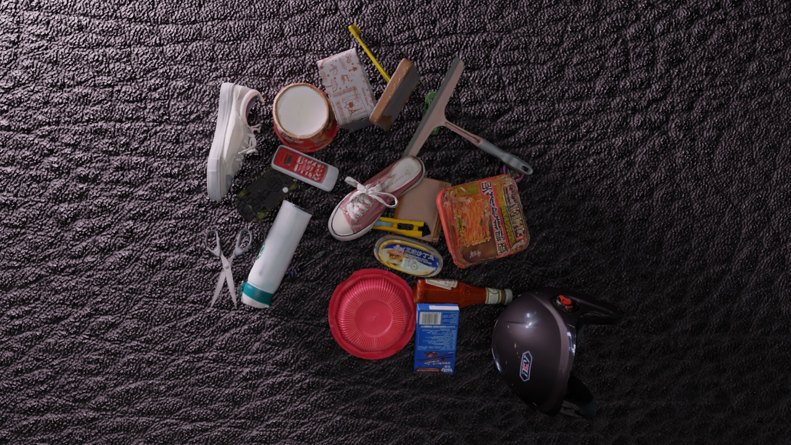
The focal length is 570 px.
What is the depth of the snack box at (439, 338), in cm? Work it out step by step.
Edge pixels: (438, 304), (434, 372)
True size across the line of sight ≈ 14.2 cm
Size in the image = √((438 − 434)² + (372 − 304)²) = 68 px
Distance from the camera = focal length × true size ÷ size in the image = 570 × 14.2 ÷ 68 = 119.0 cm
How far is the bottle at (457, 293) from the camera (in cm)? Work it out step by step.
Edge pixels: (413, 288), (512, 300)
True size across the line of sight ≈ 20.8 cm
Size in the image = √((512 − 413)² + (300 − 288)²) = 100 px
Distance from the camera = focal length × true size ÷ size in the image = 570 × 20.8 ÷ 100 = 118.6 cm
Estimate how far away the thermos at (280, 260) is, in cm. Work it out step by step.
Edge pixels: (298, 206), (250, 306)
True size across the line of sight ≈ 22.6 cm
Size in the image = √((298 − 250)² + (306 − 206)²) = 111 px
Distance from the camera = focal length × true size ÷ size in the image = 570 × 22.6 ÷ 111 = 116.1 cm
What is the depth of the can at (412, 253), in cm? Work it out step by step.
Edge pixels: (374, 244), (442, 267)
True size across the line of sight ≈ 14.9 cm
Size in the image = √((442 − 374)² + (267 − 244)²) = 72 px
Distance from the camera = focal length × true size ÷ size in the image = 570 × 14.9 ÷ 72 = 118.0 cm
